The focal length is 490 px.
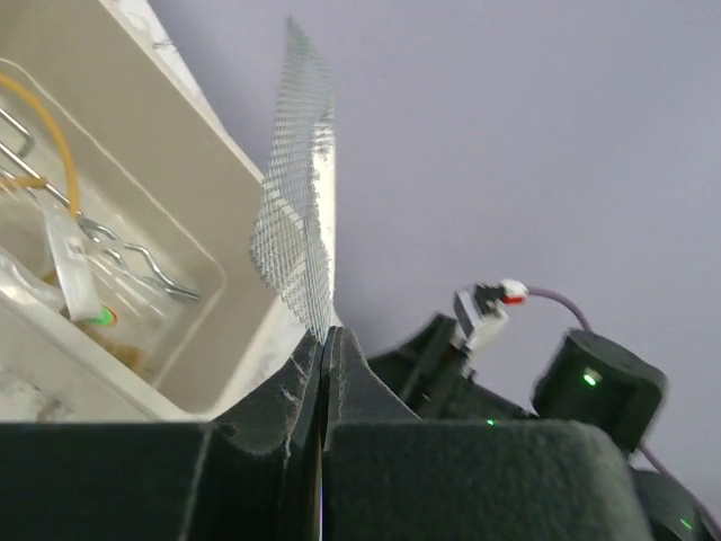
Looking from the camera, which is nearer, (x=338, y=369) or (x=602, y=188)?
(x=338, y=369)

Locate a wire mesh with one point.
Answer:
(299, 215)

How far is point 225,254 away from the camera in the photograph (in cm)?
46.1

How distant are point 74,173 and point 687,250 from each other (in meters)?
0.580

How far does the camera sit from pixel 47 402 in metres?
0.357

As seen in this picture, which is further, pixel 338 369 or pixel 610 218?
pixel 610 218

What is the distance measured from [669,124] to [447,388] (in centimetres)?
33.3

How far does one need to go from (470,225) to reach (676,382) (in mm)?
296

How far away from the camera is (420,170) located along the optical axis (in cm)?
57.4

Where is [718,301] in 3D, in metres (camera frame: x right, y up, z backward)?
(0.370, -0.032, -0.503)

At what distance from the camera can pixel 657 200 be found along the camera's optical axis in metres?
0.487

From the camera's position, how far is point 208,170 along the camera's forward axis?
40.8cm

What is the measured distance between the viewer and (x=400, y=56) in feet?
1.734

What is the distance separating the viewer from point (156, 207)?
0.442 m

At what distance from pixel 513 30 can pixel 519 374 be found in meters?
0.408

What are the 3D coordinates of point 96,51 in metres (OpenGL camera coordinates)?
(-0.198, 0.164, -0.361)

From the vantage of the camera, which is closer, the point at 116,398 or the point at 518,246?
the point at 116,398

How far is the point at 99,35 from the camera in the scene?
13.86 inches
